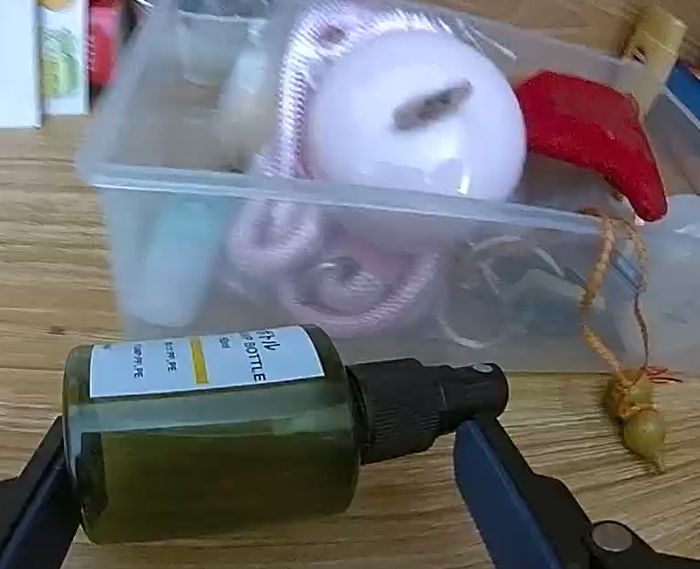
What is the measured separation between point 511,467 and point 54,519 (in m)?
0.082

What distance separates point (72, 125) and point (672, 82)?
0.415 metres

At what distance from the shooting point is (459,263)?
14.7 centimetres

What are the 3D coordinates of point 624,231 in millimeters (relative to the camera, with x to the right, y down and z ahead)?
(76, -14, 142)

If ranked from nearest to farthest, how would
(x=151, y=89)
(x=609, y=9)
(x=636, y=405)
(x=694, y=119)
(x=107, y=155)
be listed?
1. (x=107, y=155)
2. (x=151, y=89)
3. (x=636, y=405)
4. (x=694, y=119)
5. (x=609, y=9)

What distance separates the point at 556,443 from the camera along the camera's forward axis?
0.183m

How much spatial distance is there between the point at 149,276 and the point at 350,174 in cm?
5.8

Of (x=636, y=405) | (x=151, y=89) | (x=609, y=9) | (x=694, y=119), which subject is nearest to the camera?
(x=151, y=89)

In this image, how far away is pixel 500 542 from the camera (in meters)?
0.091

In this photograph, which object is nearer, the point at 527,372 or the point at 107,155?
the point at 107,155

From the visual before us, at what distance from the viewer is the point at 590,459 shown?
18.1cm

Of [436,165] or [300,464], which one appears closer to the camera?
[300,464]

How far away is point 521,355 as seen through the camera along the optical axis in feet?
0.630

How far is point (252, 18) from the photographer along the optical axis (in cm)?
23.8

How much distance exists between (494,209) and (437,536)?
3.64 inches

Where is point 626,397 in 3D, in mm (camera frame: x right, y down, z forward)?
(103, 41, 188)

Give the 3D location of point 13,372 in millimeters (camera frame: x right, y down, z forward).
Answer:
(-102, 28, 149)

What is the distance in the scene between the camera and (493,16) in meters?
0.367

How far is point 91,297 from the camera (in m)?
0.177

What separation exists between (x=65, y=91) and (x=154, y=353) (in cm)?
20.0

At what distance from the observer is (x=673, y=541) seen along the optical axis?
0.164 meters

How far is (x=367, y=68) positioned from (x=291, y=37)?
0.165 feet

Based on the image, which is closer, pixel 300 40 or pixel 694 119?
pixel 300 40
